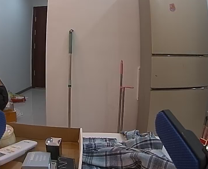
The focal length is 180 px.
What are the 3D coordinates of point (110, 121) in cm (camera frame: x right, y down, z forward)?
(7.8, 38.4, 180.7)

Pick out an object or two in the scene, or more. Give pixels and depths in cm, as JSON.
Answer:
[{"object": "grey box", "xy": [36, 162], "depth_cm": 27.9}, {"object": "mop", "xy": [70, 79], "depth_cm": 172.3}, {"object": "small black cube", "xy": [53, 146], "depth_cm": 33.1}, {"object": "fridge", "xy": [175, 45], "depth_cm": 122.6}, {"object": "black box", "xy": [65, 167], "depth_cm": 28.7}, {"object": "white remote", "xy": [14, 152], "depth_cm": 29.2}]

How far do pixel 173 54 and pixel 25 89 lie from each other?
3.68 metres

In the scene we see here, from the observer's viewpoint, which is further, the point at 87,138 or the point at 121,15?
the point at 121,15

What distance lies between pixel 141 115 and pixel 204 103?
0.59 metres

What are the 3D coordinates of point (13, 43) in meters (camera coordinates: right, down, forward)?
(-1.874, -0.809, 3.277)

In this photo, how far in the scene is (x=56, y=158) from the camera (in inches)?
13.30

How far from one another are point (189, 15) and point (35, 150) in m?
1.34

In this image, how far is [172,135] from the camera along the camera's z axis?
94mm

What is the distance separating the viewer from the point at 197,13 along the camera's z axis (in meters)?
1.18

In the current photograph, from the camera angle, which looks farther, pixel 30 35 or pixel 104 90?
pixel 30 35

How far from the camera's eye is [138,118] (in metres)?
1.72

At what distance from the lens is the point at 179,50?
123.2 centimetres

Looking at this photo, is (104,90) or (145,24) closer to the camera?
(145,24)

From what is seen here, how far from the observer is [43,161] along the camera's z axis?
286mm

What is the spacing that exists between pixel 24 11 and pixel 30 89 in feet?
6.44

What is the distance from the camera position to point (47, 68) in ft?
5.70

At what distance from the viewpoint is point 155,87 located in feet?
4.22
